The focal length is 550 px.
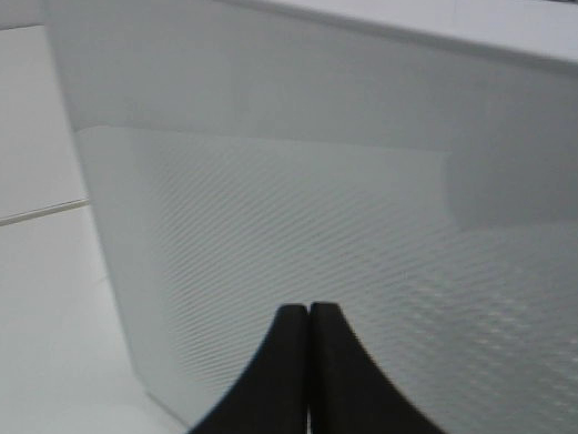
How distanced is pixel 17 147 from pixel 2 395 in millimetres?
365

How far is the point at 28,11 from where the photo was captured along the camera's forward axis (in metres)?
0.91

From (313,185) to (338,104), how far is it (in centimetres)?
3.1

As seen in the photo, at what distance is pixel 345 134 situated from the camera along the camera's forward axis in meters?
0.15

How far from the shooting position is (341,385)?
84 millimetres

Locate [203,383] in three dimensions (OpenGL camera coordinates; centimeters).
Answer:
(-4.4, -8.5, -28.7)

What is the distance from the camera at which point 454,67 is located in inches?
4.70

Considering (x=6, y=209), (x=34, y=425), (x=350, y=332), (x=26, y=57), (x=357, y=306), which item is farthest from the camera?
(x=26, y=57)

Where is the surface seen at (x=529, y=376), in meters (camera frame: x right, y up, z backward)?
(0.065, -0.043, -0.147)

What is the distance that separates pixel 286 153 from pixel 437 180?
4.8 cm

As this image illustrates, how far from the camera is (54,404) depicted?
0.35 metres

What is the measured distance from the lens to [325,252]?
0.18m

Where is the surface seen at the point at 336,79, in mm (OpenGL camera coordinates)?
(12, 35, -140)

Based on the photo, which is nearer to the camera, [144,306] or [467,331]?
[467,331]

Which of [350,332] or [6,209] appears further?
[6,209]

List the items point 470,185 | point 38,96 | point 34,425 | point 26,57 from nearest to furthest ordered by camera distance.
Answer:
point 470,185, point 34,425, point 38,96, point 26,57

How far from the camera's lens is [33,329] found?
0.41 metres

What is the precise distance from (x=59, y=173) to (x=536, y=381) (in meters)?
0.54

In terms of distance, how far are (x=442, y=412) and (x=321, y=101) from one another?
0.11 meters

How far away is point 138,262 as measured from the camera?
0.26 m

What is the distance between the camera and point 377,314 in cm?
17.4

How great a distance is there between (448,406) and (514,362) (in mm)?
33

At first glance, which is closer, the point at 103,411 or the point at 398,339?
the point at 398,339
